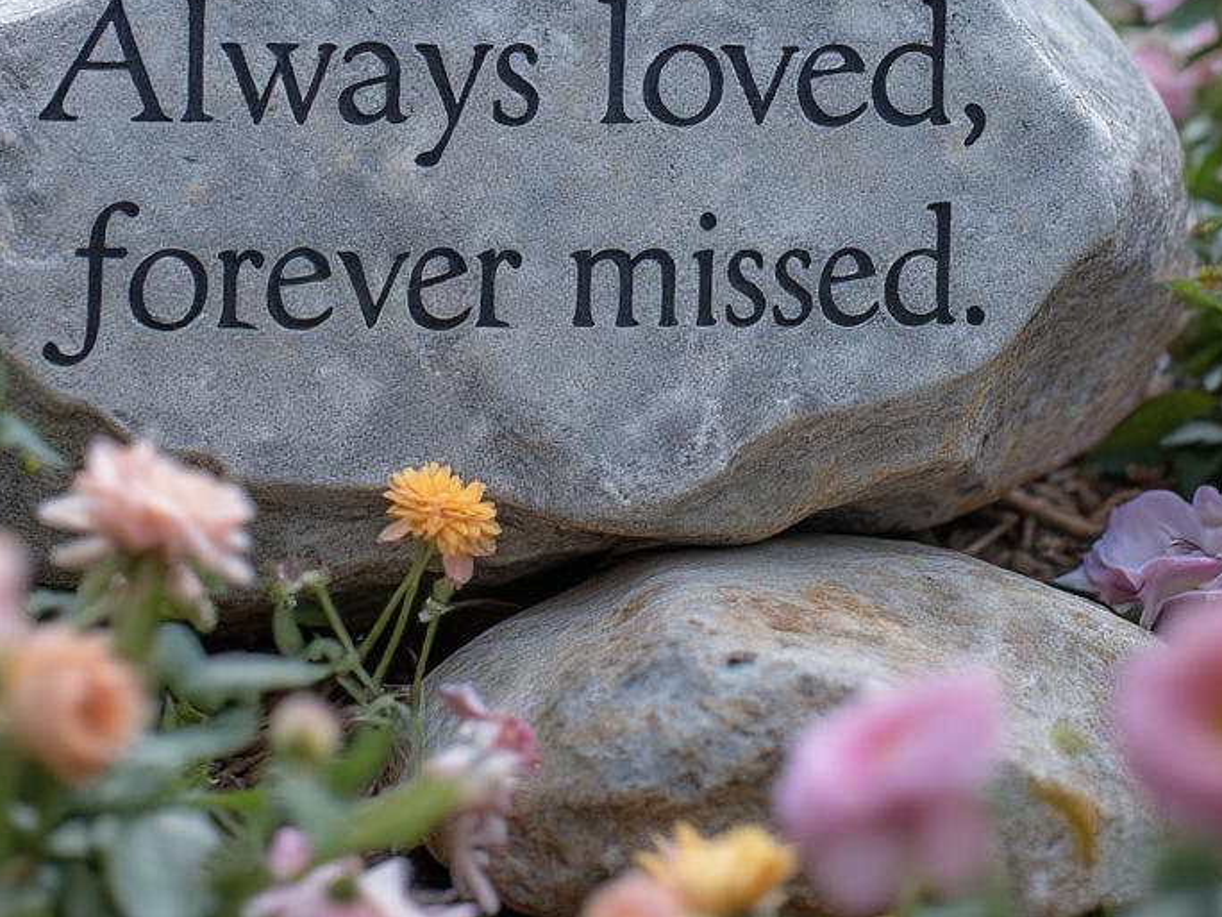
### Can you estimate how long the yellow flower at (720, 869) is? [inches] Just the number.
1.2

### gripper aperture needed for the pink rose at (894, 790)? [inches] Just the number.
1.9

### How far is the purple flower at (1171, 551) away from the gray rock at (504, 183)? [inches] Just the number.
7.8

